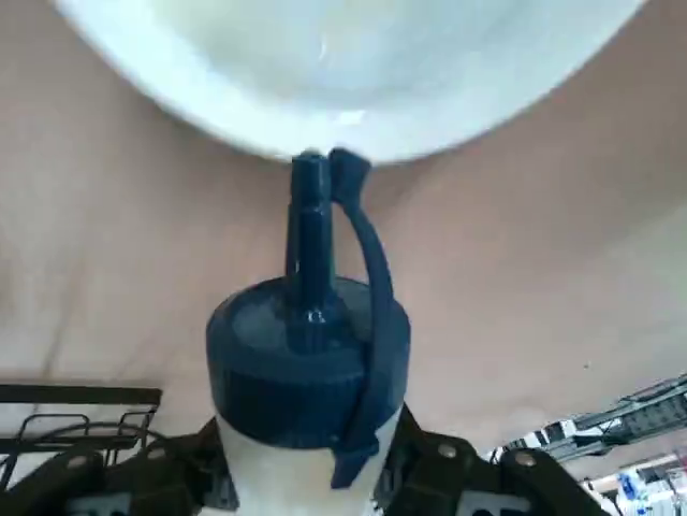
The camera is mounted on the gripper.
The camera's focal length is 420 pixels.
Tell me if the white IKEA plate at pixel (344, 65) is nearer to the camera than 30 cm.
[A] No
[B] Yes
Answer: [B]
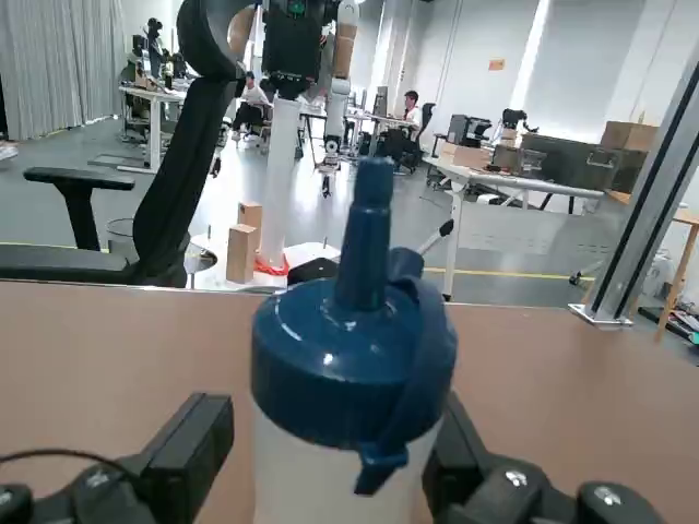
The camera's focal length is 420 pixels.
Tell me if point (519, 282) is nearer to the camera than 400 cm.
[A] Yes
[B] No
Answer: [A]
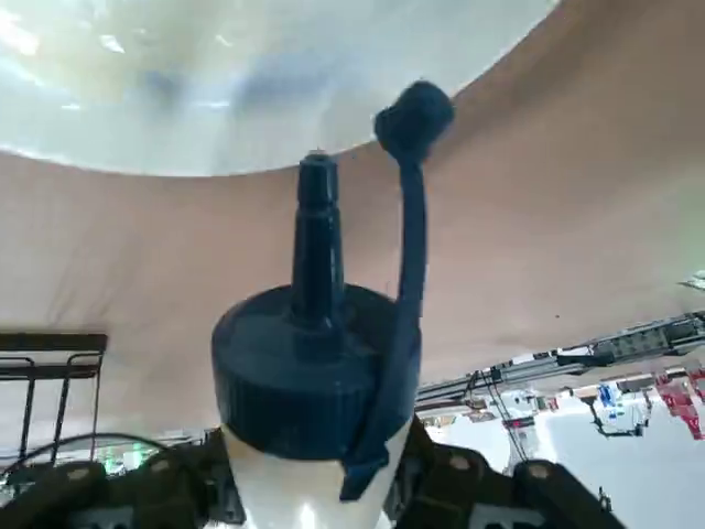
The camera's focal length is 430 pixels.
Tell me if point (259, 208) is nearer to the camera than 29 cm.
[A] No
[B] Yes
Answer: [B]
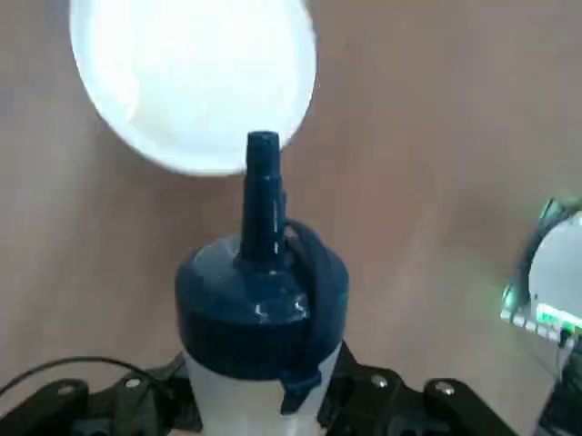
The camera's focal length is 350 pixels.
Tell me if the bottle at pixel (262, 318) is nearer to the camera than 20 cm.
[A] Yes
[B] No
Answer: [A]
